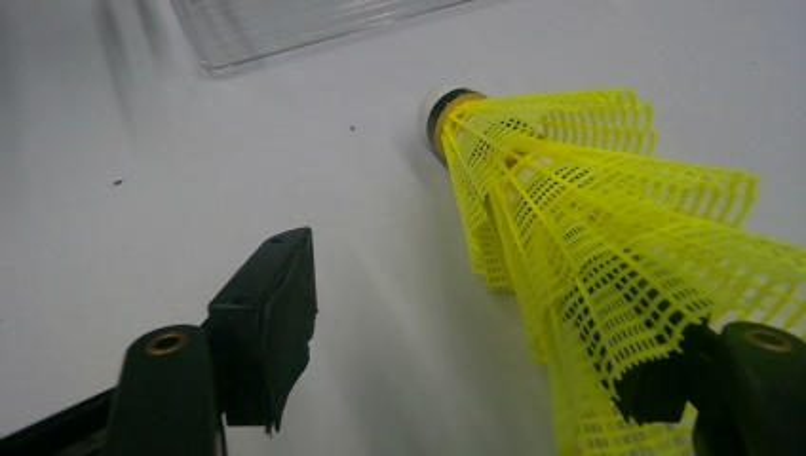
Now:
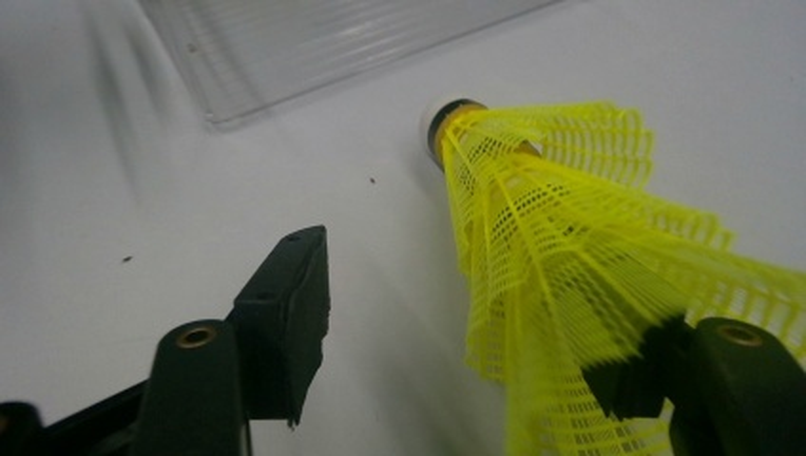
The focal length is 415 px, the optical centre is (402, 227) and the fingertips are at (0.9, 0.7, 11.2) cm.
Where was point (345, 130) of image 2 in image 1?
[333, 83]
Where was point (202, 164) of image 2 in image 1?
[194, 104]
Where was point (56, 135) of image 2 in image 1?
[56, 70]
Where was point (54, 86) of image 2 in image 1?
[56, 25]
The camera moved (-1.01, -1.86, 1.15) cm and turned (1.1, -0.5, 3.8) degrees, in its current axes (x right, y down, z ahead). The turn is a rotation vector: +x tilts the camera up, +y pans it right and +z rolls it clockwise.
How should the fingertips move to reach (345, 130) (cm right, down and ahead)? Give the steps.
Match in image 1: (333, 83)
Lens distortion: small
Without the rotation = (333, 83) rotated by (-1.1, 0.5, -3.8) degrees = (328, 97)
Shift in y = 97 - 130 = -33 px
Pixels from centre = 97 - 227 = -130 px
Depth = (focal length * move down - pixels from centre * move ahead) / shift = (415 * (-1.86) - (-130) * 1.15) / (-33) = (-771.9 - (-149.5)) / (-33) = -622.4 / (-33) = 18.9 cm
Right of the camera = (x - centre x) * depth / focal length = (345 - 402) * 18.9 / 415 = -2.6 cm
Down from the camera = (y - centre y) * depth / focal length = (130 - 227) * 18.9 / 415 = -4.4 cm
From the fingertips = (right, down, depth) - fingertips = (-2.6, -4.4, 18.9) - (0.9, 0.7, 11.2) = (-3.5, -5.1, 7.7) cm
Would closing now pinch that exact spot? no
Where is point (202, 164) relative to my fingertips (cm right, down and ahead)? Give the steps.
Match in image 1: (194, 104)
Lens distortion: small
Without the rotation = (194, 104) rotated by (-1.1, 0.5, -3.8) degrees = (192, 127)
Shift in y = 127 - 164 = -37 px
Pixels from centre = 127 - 227 = -100 px
Depth = (focal length * move down - pixels from centre * move ahead) / shift = (415 * (-1.86) - (-100) * 1.15) / (-37) = (-771.9 - (-115)) / (-37) = -656.9 / (-37) = 17.8 cm
Right of the camera = (x - centre x) * depth / focal length = (202 - 402) * 17.8 / 415 = -8.6 cm
Down from the camera = (y - centre y) * depth / focal length = (164 - 227) * 17.8 / 415 = -2.7 cm
From the fingertips = (right, down, depth) - fingertips = (-8.6, -2.7, 17.8) - (0.9, 0.7, 11.2) = (-9.5, -3.4, 6.6) cm
Would closing now pinch that exact spot? no
